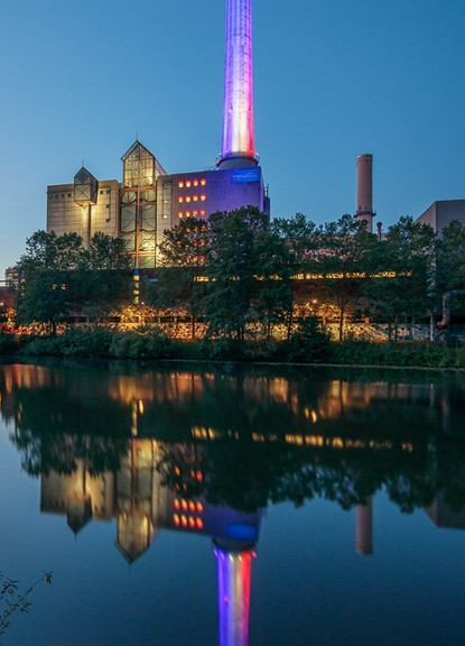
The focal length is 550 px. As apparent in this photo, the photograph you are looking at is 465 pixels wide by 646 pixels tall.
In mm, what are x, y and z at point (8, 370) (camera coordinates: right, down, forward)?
(-15916, 3345, 37843)

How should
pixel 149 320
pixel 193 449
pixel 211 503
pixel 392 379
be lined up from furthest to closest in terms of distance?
pixel 149 320, pixel 392 379, pixel 193 449, pixel 211 503

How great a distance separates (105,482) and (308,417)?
9.26m

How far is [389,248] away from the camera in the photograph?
42.9 m

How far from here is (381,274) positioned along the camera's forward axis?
143ft

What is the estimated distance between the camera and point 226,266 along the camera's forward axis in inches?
1674

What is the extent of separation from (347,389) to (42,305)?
34.2 meters

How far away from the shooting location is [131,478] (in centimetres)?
1217

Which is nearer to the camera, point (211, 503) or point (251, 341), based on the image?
point (211, 503)

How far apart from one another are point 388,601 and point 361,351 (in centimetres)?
3370

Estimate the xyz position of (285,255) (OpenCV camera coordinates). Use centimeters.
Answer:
(396, -543, 4381)

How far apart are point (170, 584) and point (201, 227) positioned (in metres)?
57.8

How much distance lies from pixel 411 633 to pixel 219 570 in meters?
2.57

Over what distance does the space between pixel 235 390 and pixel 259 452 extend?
12.1m

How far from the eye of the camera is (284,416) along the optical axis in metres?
19.7

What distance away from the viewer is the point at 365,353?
3978 cm

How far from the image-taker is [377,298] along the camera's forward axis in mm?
42208

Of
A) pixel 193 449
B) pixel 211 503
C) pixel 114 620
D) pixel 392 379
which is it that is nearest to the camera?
pixel 114 620

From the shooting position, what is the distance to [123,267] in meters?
57.4

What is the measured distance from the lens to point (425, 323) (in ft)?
169

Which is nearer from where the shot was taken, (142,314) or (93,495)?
(93,495)

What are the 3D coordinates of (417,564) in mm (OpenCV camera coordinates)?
(2556, 3380, 8515)

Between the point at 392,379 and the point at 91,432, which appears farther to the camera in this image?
the point at 392,379
